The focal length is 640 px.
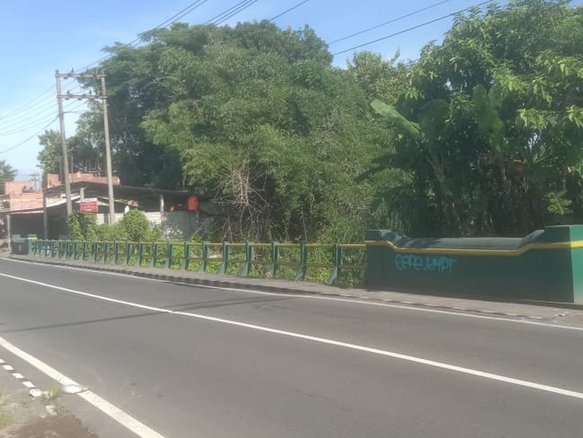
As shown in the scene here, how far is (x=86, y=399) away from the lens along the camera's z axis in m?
7.02

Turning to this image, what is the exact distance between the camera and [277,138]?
28794 mm

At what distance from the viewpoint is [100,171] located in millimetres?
73684

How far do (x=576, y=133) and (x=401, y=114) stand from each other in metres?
5.42

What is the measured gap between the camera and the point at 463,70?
16.0 meters

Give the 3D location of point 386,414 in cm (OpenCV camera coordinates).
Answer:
(88, 180, 586)

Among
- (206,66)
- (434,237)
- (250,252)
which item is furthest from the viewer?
(206,66)

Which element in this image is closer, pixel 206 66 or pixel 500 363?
pixel 500 363

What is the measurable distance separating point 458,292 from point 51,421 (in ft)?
31.8

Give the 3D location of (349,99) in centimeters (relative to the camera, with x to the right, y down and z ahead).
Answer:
(294, -600, 3210)

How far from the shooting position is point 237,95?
3164 centimetres

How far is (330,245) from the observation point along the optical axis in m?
18.2

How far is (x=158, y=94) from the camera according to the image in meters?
49.4

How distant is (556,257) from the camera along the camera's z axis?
11782 millimetres

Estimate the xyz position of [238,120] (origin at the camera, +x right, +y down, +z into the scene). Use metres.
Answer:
(-2.51, -4.70, 30.60)

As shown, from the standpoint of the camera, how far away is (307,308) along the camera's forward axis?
13.7 metres

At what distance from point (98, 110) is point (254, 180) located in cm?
3137

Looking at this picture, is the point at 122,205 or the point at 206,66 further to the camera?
the point at 122,205

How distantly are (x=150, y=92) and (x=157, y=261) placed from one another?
81.2 feet

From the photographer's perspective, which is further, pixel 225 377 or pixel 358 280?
pixel 358 280

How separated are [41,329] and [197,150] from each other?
783 inches

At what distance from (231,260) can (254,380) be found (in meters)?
15.7

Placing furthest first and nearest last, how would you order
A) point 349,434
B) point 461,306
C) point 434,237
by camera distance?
point 434,237, point 461,306, point 349,434
